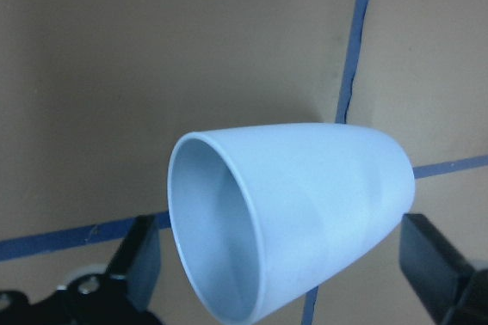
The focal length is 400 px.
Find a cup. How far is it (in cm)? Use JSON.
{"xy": [275, 205], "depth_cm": 14.0}
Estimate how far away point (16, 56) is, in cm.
15.4
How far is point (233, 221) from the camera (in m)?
0.20
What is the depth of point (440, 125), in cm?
29.5
